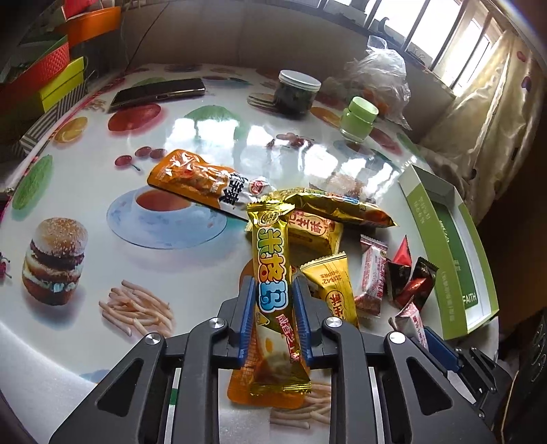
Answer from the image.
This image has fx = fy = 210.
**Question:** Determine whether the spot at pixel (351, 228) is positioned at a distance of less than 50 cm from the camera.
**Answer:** yes

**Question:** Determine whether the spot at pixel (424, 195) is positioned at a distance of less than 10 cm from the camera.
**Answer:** no

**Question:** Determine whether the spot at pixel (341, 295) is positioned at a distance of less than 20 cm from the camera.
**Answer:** yes

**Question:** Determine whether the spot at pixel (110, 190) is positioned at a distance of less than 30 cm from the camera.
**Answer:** yes

